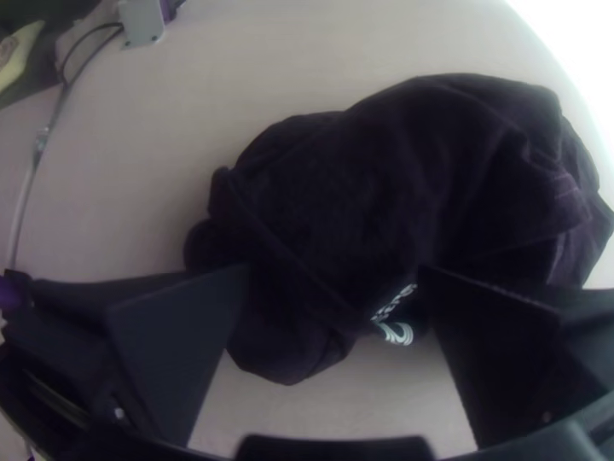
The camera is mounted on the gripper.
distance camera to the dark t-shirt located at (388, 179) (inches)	4.3
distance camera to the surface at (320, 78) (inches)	9.5
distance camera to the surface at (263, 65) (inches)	9.7
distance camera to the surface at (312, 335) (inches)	4.5
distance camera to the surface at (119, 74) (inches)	9.4
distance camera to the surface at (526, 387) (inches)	1.8
